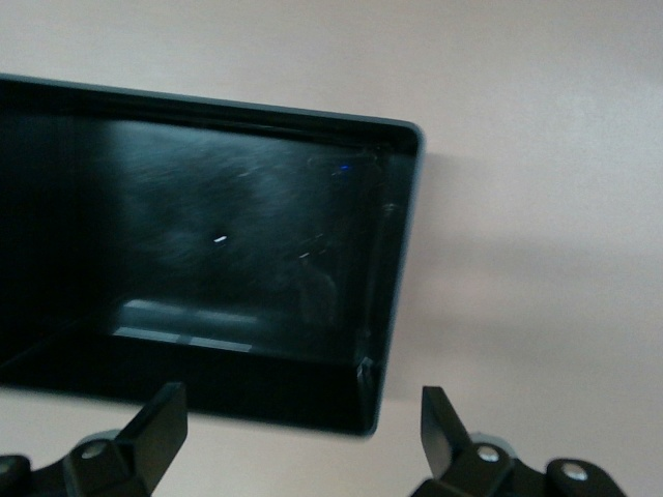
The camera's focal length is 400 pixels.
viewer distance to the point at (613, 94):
346 millimeters
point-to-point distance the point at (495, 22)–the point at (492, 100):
64 millimeters
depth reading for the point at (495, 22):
337 millimeters
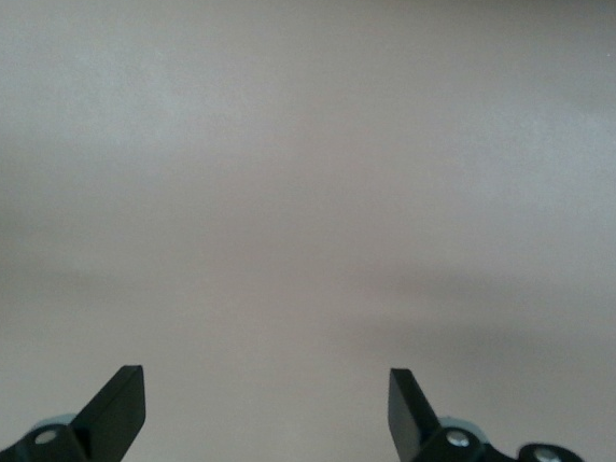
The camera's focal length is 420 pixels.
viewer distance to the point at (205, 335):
571 millimeters
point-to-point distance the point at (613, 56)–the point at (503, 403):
472 millimeters
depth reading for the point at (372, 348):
573 millimeters
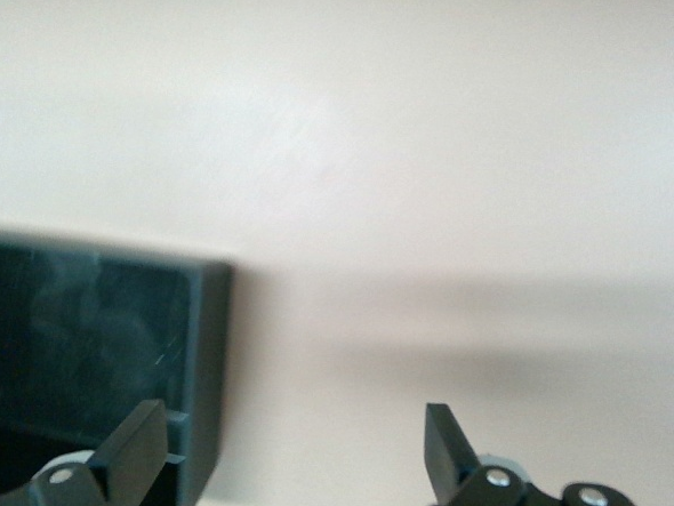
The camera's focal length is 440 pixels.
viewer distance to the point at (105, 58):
432 millimeters
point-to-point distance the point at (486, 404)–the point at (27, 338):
473 millimeters
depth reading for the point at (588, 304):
394 millimeters
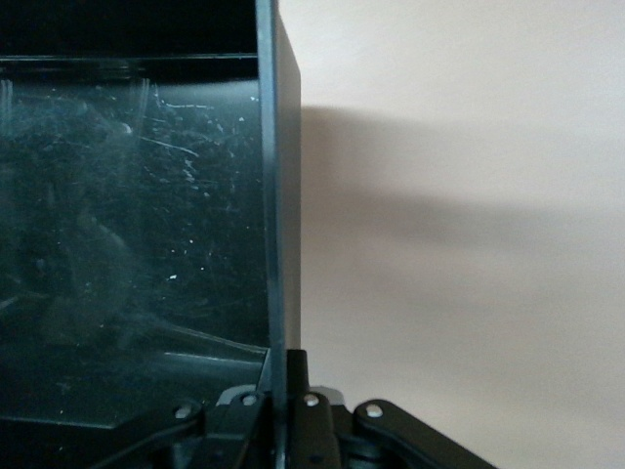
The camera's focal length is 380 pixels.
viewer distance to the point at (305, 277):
306 millimeters
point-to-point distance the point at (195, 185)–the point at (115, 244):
64 millimeters
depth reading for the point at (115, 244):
223 millimeters
